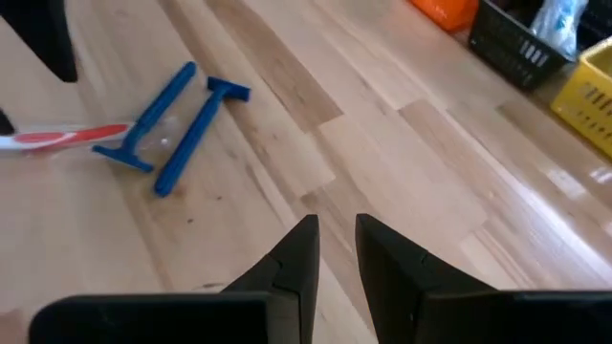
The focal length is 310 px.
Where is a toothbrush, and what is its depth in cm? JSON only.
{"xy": [41, 139], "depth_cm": 22.0}
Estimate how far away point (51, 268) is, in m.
0.185
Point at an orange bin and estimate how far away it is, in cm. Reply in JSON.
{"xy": [451, 13], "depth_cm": 33.5}
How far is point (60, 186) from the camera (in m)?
0.212
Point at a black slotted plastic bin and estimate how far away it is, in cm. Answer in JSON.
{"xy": [504, 43], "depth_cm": 30.1}
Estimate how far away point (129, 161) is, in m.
0.217
